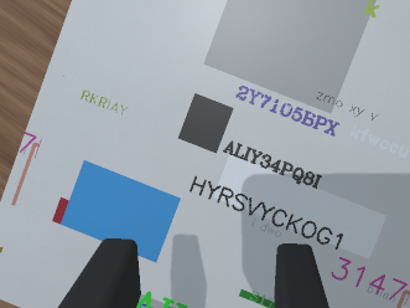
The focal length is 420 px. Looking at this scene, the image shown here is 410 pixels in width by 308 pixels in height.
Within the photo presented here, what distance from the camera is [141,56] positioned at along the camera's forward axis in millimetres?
145

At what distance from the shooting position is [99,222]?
15.7 cm

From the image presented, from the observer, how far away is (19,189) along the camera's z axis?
160 mm

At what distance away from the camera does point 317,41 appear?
134 mm

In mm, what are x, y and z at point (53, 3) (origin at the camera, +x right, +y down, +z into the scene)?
(-52, -53, 150)

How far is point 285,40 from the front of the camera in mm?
136

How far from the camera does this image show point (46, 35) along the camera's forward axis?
152mm

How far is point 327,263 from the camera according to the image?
5.71 inches

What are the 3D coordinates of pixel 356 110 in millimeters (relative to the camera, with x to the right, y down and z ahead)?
(51, -14, 135)

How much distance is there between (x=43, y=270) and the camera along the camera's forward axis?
16.3 centimetres

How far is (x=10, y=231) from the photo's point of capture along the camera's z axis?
0.535 ft

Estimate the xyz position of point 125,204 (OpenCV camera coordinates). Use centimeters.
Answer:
(-2.7, 1.7, 15.4)
